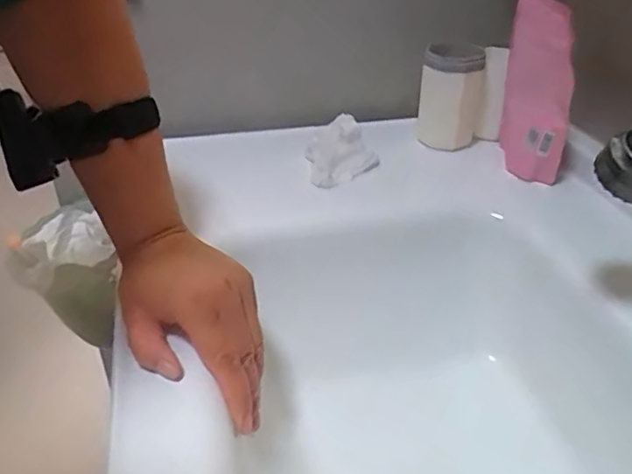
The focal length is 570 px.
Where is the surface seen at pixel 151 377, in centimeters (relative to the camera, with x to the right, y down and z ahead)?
(-10.9, 9.3, 38.0)

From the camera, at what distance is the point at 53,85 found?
0.402 metres

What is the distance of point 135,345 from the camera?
1.254 ft

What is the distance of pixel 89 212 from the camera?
683mm

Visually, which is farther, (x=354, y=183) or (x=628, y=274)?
(x=354, y=183)

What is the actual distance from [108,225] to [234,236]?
179 millimetres

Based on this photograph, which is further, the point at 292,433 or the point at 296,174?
the point at 296,174

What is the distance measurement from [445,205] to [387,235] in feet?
0.227

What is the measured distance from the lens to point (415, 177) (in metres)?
0.631

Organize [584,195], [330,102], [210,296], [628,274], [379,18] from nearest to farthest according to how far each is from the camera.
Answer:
[210,296]
[628,274]
[584,195]
[379,18]
[330,102]

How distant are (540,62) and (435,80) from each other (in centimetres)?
11.0

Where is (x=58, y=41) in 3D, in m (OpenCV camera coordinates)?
(-0.176, -0.134, 0.393)

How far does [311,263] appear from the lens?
58.2 centimetres

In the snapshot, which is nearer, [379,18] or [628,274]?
[628,274]

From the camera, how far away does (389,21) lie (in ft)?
2.137

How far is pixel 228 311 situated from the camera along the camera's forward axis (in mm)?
396

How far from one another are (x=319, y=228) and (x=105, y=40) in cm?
27.2

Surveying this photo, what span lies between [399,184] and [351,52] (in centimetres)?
21.6

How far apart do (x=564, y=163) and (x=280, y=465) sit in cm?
43.3

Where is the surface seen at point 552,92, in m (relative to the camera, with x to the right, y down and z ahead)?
(0.241, -0.147, 0.583)

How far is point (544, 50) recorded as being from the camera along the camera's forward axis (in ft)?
1.928

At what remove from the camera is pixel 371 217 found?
0.584m

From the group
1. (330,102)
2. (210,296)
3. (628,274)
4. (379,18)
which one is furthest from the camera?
(330,102)
